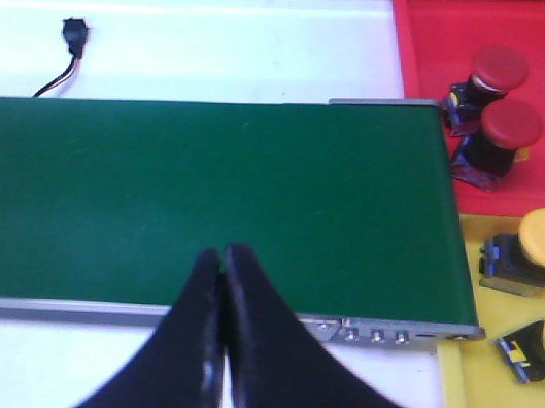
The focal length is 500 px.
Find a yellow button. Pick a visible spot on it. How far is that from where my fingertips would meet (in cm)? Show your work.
Where the fingertips would meet: pixel (229, 287), depth ~ 11.7 cm
Yellow button: pixel (535, 232), depth ~ 29.7 cm
Forward = object depth - fingertip depth = 29.7 - 11.7 = 18.0 cm
Right of the fingertips ~ 17.9 cm
Down from the fingertips ~ 1.6 cm
Distance = sqrt(forward**2 + right**2 + down**2) = sqrt(18.0**2 + 17.9**2 + 1.6**2) = 25.4 cm
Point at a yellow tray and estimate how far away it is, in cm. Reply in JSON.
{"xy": [477, 381], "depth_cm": 32.3}
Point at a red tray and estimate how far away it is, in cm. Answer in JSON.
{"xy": [456, 6], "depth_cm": 46.9}
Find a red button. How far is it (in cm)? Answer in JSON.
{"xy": [512, 124], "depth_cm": 32.9}
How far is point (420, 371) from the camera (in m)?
0.331
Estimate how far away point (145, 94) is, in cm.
44.2
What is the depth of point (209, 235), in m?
0.309
